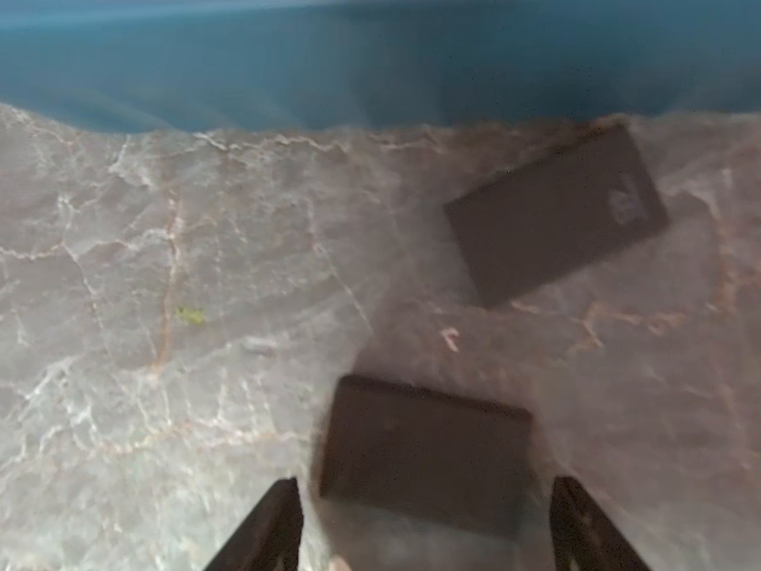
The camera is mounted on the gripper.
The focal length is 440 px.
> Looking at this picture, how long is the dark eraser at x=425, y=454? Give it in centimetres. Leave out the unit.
4.6
